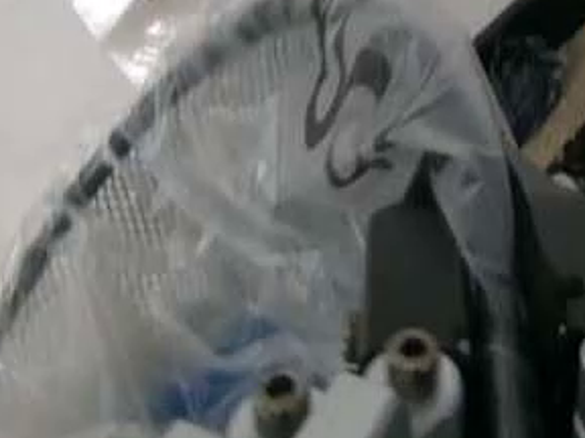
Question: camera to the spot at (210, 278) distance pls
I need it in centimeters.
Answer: 20 centimeters

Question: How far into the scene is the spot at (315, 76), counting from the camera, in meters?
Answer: 0.16 meters

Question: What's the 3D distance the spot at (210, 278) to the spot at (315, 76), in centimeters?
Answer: 6 centimeters

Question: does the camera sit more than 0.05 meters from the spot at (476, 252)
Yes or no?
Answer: yes

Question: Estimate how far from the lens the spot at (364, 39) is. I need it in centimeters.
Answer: 14 centimeters

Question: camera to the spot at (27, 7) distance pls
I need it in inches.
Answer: 19 inches

